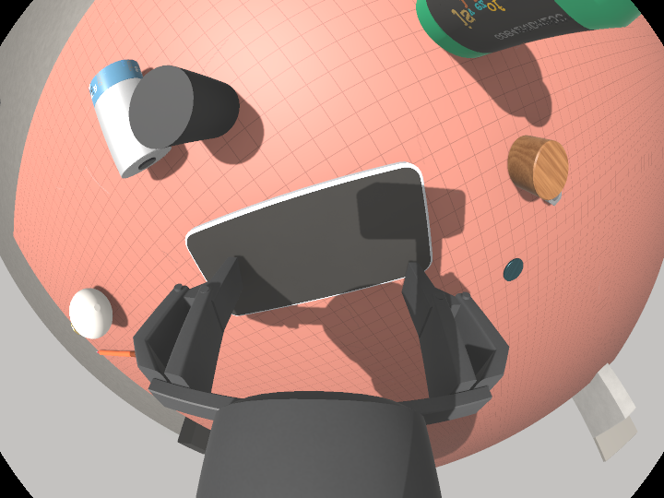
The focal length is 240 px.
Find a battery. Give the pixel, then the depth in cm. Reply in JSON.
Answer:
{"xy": [118, 116], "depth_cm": 7.2}

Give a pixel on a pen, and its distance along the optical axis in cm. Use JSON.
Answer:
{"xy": [117, 353], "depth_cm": 20.4}

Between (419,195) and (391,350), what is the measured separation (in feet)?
0.448

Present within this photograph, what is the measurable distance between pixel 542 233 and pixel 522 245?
0.078ft

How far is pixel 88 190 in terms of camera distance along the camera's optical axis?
11.6cm

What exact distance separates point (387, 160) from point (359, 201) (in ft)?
0.089

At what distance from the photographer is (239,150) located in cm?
11.5

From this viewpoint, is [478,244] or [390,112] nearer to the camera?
[390,112]

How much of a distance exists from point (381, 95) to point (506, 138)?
83mm

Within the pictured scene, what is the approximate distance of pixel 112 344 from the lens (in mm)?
206

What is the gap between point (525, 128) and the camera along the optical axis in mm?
105

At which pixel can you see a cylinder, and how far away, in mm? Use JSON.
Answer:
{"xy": [181, 108], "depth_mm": 62}

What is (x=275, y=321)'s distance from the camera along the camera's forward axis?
172 millimetres

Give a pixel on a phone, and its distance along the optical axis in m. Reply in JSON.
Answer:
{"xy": [321, 239], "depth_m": 0.132}

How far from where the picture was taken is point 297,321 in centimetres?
17.2

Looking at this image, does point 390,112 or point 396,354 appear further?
point 396,354

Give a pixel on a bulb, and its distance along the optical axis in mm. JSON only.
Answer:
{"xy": [90, 314], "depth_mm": 132}

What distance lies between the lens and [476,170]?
120 millimetres

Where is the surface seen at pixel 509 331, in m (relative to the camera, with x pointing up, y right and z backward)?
(-0.085, 0.184, -0.193)

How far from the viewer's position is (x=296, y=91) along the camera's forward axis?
102 mm

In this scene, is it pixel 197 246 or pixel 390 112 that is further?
pixel 197 246

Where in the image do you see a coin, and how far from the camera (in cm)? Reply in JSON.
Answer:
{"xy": [513, 269], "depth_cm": 15.3}

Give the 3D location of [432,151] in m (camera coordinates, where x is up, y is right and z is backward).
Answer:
(0.053, 0.055, -0.116)
